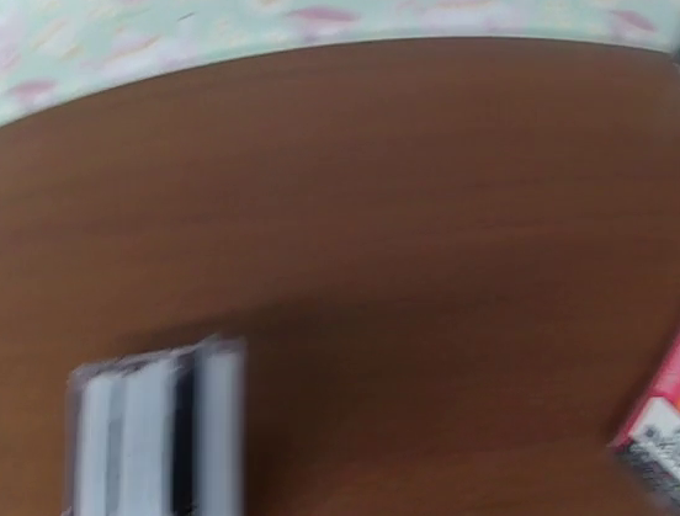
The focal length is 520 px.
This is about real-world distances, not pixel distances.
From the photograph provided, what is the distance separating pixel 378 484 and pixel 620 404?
141mm

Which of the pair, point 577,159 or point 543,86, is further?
point 543,86

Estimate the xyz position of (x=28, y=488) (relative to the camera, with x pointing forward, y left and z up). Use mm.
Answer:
(254, 196, -137)

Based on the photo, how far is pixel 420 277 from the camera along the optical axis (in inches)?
11.88

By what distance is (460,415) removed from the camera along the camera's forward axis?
0.844ft

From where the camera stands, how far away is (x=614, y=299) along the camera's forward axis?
11.06 inches

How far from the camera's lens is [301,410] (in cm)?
26.8

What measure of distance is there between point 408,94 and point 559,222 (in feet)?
0.502

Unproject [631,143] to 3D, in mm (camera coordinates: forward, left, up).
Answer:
(346, -222, 94)

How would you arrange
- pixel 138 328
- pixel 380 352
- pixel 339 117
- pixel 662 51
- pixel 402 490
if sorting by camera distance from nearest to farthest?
pixel 402 490, pixel 380 352, pixel 138 328, pixel 339 117, pixel 662 51

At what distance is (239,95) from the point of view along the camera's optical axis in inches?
15.93

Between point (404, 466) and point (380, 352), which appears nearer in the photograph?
point (404, 466)

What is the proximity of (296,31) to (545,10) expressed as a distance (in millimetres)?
245

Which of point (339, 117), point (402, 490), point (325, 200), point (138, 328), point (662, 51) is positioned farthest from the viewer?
point (662, 51)

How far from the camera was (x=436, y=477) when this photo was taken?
242 mm

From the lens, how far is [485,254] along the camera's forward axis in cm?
30.5

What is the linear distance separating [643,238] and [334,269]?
8.09 inches

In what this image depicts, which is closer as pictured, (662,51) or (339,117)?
(339,117)

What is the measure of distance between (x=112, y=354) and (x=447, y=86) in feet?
1.009

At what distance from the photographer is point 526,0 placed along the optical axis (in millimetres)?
432

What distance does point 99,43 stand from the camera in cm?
44.3

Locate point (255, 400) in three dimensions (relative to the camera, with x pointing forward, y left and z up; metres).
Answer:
(0.273, 0.046, -0.077)

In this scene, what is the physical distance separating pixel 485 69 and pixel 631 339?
9.59 inches
